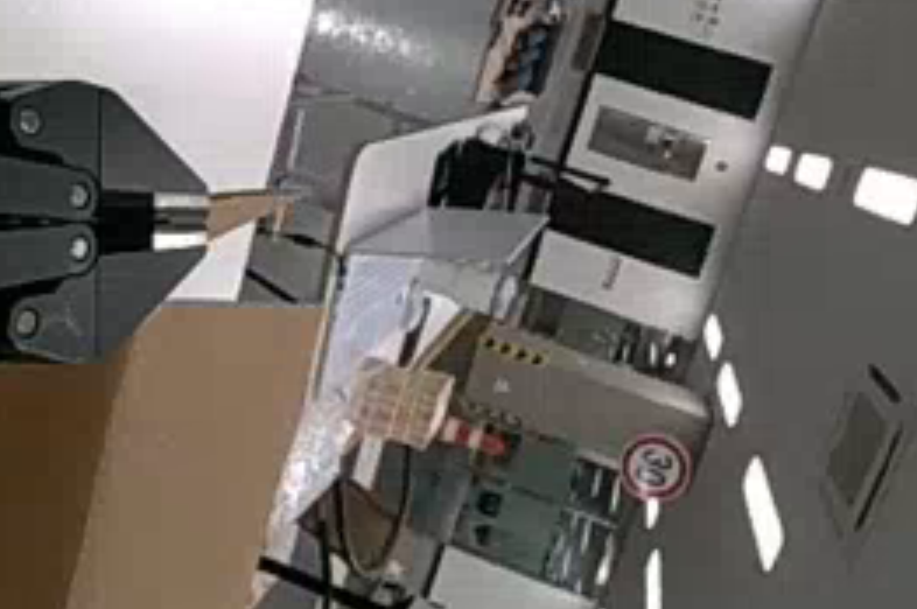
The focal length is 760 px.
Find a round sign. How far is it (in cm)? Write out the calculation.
Position in the image: (656, 460)
Opposite edges: (624, 467), (691, 467)
Apparent span = 691 − 624 = 67 px
Real span ≈ 42.9 cm
Depth = focal length × real span ÷ apparent span = 760 × 42.9 ÷ 67 = 486.6 cm
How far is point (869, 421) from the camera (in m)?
4.129
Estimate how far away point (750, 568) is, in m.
5.326
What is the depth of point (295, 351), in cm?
30.7
